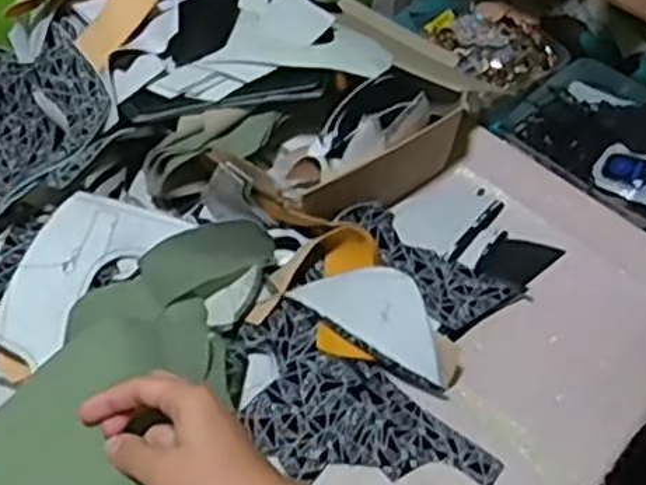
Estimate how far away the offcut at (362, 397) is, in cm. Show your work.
Edges: (269, 315), (488, 484)
Physical span ≈ 20.7 cm
Span in pixels = √((488 − 269)² + (484 − 315)²) = 277 px
Focal length ≈ 840 px
Depth = focal length × physical span ÷ span in pixels = 840 × 20.7 ÷ 277 = 62.8 cm
